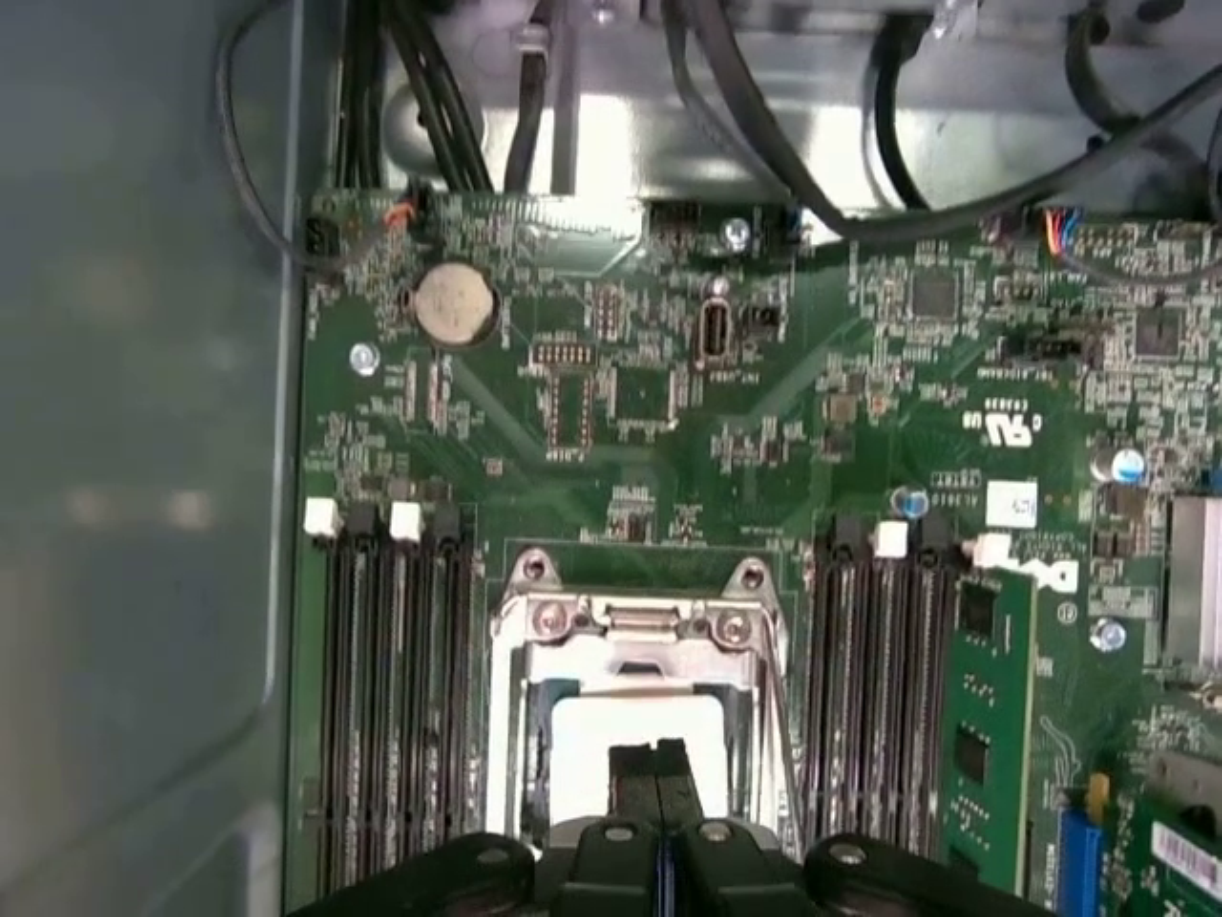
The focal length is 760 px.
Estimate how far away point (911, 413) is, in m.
0.195
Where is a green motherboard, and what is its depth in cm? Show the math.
Position in the image: (655, 392)
Opposite edges: (298, 550), (1166, 558)
Span in the image = sqrt((1166 - 298)**2 + (558 - 550)**2) = 868 px
Physical span ~ 22.5 cm
Distance from the camera = focal length * physical span / span in the image = 760 * 22.5 / 868 = 19.7 cm
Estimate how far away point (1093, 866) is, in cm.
18.4
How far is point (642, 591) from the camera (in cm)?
19.4
